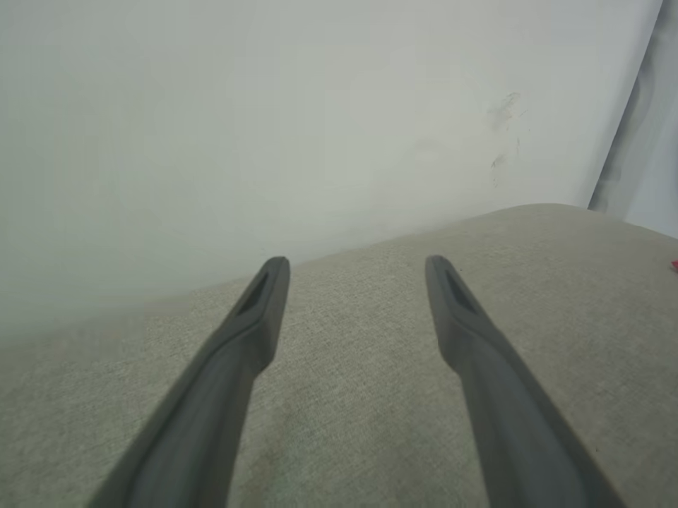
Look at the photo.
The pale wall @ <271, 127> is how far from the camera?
15.9 inches.
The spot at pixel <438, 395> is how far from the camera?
7.0 inches.
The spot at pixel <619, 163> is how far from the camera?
33.2 inches.
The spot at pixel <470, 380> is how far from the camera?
2.9 inches.
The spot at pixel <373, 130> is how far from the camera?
18.9 inches.
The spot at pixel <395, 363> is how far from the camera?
7.9 inches.
